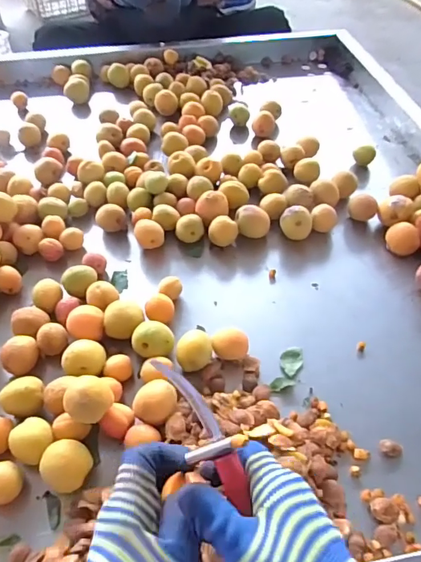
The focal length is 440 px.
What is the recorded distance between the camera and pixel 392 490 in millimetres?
433

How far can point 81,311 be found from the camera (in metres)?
0.517

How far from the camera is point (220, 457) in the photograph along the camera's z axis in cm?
30.7

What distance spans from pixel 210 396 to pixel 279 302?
17.0 cm

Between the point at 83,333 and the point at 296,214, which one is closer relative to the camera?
the point at 83,333

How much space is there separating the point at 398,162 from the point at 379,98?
0.164 metres

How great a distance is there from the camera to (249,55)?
40.28 inches

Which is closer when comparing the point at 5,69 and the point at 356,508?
the point at 356,508

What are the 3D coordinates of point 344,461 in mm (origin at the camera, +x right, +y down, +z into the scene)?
(136, 183, 451)

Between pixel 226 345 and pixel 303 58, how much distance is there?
785mm

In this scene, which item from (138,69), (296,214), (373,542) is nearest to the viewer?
(373,542)

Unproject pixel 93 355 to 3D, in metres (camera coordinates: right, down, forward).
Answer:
(-0.128, 0.082, 0.486)

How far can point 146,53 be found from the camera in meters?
0.959

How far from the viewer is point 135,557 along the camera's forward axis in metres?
0.254

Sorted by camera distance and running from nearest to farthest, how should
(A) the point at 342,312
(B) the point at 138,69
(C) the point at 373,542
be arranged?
(C) the point at 373,542
(A) the point at 342,312
(B) the point at 138,69

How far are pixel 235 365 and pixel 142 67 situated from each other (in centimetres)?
69.1

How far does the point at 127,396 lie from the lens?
48.8cm

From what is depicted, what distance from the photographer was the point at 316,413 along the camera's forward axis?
471mm

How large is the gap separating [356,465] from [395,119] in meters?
0.677

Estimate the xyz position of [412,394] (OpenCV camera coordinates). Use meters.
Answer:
(0.233, 0.131, 0.510)

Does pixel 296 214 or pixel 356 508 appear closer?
pixel 356 508

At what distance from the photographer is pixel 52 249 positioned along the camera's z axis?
620 mm

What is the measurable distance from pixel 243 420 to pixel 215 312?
16.2 cm
